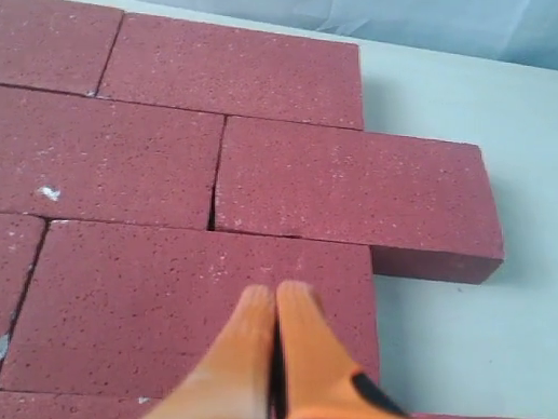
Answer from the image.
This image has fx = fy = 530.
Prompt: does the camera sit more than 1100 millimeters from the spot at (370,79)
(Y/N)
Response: N

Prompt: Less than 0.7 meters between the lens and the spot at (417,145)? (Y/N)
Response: Y

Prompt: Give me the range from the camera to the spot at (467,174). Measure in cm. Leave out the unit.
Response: 46.3

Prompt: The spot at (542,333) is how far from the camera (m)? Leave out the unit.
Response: 0.447

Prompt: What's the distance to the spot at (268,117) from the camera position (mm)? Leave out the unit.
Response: 467

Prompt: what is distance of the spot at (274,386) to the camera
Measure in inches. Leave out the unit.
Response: 3.9

